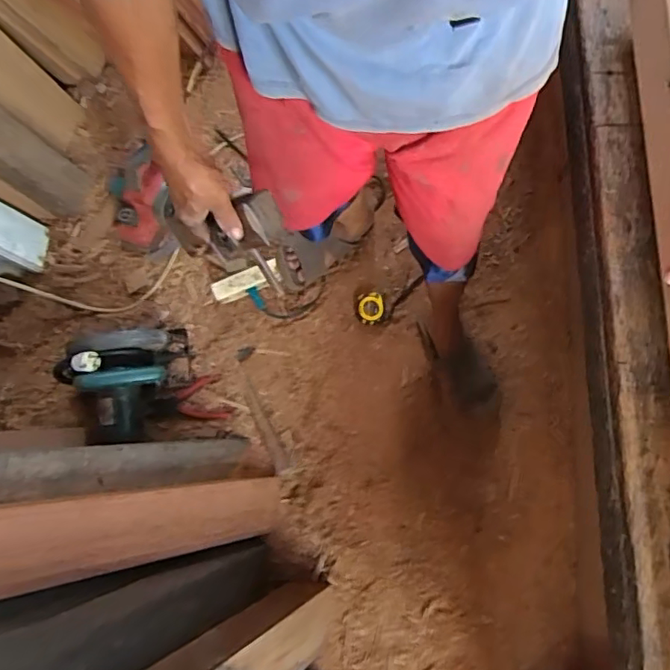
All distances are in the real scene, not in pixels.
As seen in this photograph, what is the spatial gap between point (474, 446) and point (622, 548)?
60.0 cm

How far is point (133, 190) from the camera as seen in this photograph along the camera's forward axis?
1.245 m

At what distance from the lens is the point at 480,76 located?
55.1 centimetres

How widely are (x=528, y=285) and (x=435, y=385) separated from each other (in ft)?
1.015

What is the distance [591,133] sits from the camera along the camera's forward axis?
2.226 feet

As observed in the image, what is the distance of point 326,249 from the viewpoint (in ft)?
4.204

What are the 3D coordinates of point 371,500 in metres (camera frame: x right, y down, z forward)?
(0.077, 0.336, 1.169)

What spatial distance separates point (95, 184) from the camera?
4.646ft

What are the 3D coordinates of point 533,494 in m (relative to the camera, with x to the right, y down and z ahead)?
(0.416, 0.332, 1.170)

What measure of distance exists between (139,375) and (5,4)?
0.953 m

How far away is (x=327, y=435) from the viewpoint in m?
1.227

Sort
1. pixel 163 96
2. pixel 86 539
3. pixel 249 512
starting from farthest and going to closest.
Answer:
pixel 249 512 → pixel 86 539 → pixel 163 96

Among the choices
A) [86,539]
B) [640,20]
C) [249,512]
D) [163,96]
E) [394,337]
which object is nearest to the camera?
[163,96]

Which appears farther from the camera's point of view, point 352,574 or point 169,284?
point 169,284

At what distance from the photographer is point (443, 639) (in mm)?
1113

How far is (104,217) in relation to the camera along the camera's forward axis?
1396 mm

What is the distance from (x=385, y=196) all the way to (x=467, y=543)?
80.5 centimetres

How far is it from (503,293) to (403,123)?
0.741 m

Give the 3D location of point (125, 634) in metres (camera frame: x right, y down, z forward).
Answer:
(-0.265, 0.382, 0.763)

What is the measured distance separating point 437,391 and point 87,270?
0.843 metres

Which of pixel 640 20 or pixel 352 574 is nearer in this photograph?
pixel 640 20

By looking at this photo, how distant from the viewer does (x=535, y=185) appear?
1280 mm

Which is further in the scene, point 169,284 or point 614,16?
point 169,284
